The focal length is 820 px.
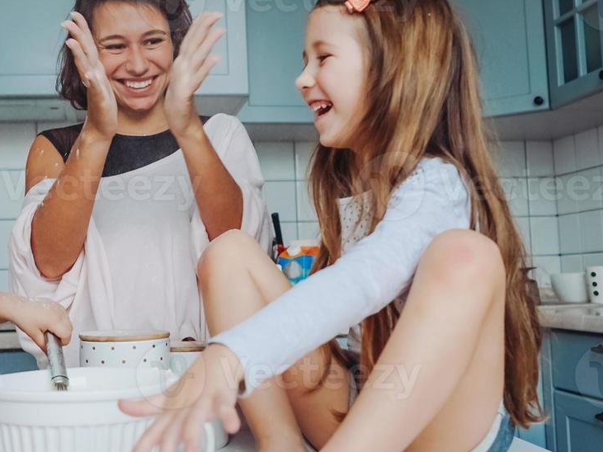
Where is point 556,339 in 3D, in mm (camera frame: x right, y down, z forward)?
(610, 273, 2093)

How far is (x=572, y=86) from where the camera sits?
2.43 meters

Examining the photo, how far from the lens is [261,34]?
2491mm

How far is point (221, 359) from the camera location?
59 cm

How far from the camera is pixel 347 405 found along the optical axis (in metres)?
0.89

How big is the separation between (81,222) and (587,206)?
204cm

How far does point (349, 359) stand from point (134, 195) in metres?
0.63

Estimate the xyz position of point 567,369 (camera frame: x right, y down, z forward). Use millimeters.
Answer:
(624, 339, 2060)

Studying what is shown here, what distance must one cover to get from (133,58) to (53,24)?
88cm

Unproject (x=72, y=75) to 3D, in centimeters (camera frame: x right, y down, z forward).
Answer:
(-45, -30, 158)

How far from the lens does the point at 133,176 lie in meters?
1.42

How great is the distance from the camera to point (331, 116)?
1.00 m

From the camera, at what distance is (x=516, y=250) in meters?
0.91

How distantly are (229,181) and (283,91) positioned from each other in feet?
4.19

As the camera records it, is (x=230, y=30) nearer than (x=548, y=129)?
Yes

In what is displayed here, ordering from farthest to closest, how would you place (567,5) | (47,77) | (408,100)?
(567,5), (47,77), (408,100)

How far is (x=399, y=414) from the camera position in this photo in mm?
620

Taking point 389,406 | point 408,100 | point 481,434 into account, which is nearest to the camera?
point 389,406

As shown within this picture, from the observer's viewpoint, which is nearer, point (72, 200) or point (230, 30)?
point (72, 200)

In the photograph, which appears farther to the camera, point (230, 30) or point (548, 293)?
point (548, 293)

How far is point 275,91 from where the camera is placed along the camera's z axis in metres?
2.50

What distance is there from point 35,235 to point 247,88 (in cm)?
103

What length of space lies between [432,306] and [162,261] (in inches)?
30.8
